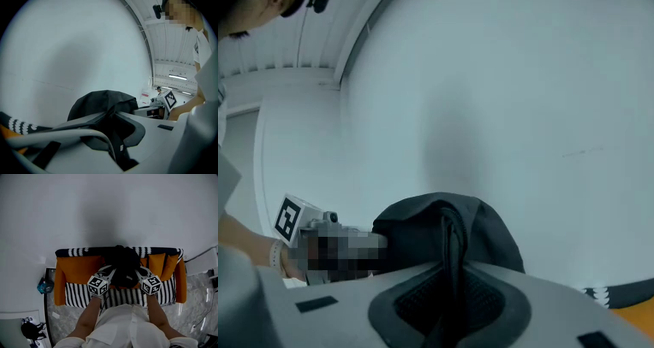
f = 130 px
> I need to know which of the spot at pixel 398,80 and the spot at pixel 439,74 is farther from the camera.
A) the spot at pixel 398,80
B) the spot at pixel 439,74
A) the spot at pixel 398,80
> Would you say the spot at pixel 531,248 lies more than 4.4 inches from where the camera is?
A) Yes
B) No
A) Yes
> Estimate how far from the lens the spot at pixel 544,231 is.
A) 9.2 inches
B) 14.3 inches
A) 9.2 inches
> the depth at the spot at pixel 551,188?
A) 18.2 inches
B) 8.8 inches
B) 8.8 inches
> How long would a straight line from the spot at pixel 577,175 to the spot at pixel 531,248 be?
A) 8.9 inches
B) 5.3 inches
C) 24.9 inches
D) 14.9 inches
A) 8.9 inches
